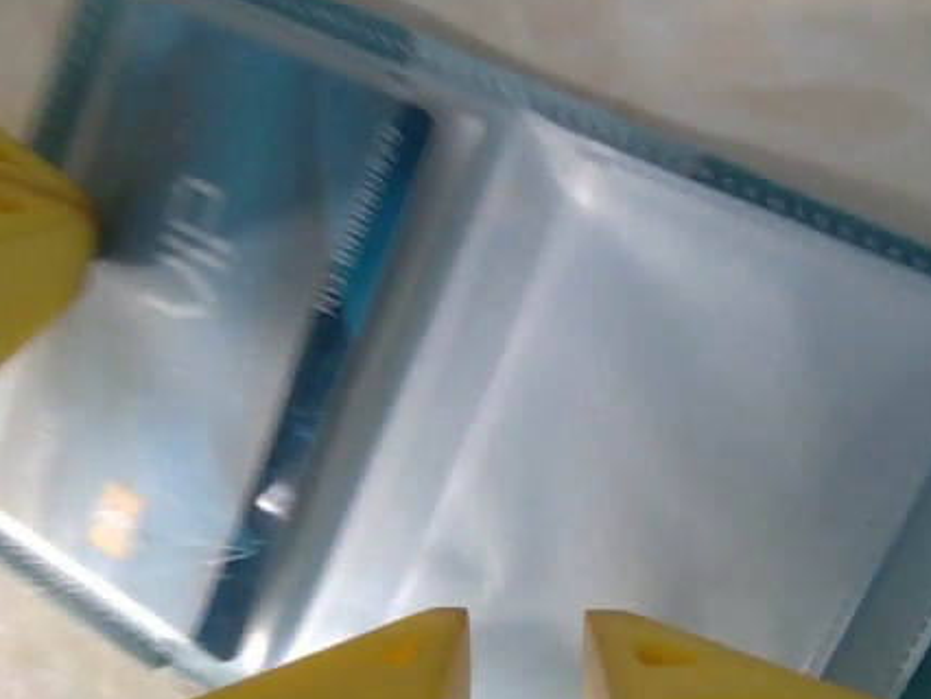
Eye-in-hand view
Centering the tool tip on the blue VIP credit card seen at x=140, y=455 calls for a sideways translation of 2 inches to the left.
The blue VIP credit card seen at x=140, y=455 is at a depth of 5 inches.
